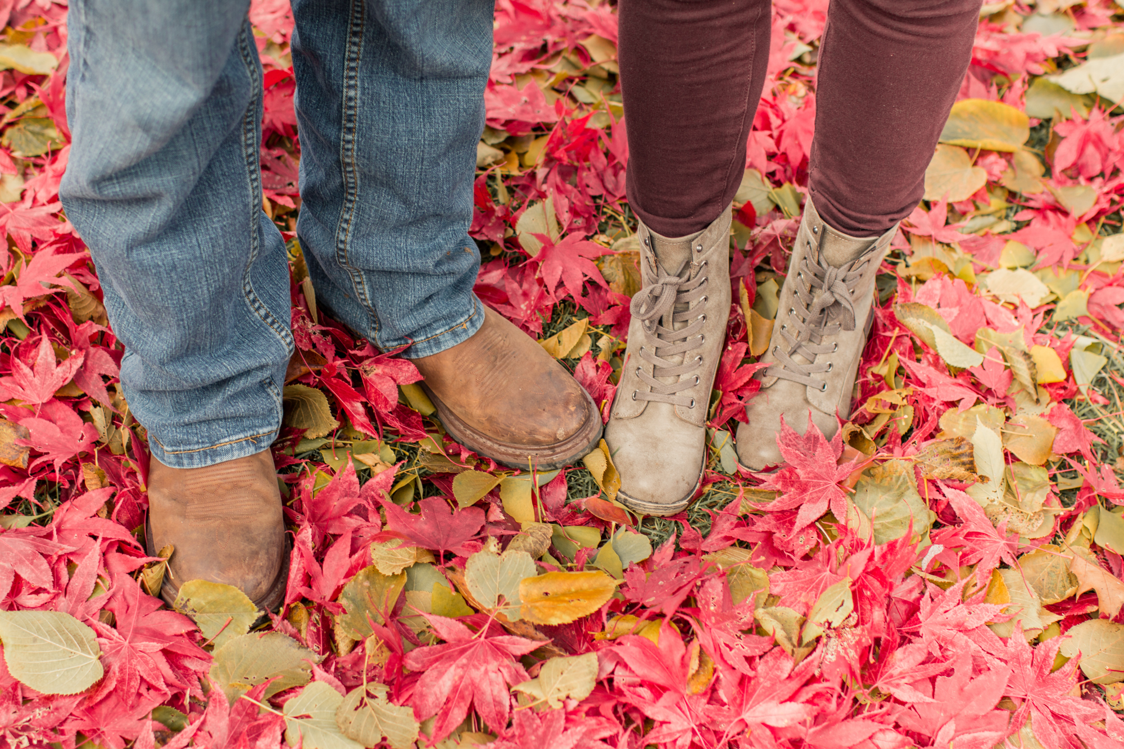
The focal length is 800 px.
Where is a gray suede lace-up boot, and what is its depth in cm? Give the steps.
Location: (670, 367)
Opposite edges: (645, 513), (721, 212)
Span in the image = √((721 - 645)² + (513 - 212)²) = 310 px
True span ≈ 26.9 cm
Depth = focal length × true span / span in the image = 800 × 26.9 / 310 = 69.4 cm
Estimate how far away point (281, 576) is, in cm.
62.6
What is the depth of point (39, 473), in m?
0.661
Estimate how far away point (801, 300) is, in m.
0.698
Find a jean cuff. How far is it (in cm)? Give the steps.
Location: (212, 450)
Opposite edges: (153, 457), (276, 436)
Span in the image = √((276 - 153)² + (457 - 436)²) = 125 px
True span ≈ 9.8 cm
Depth = focal length × true span / span in the image = 800 × 9.8 / 125 = 62.7 cm
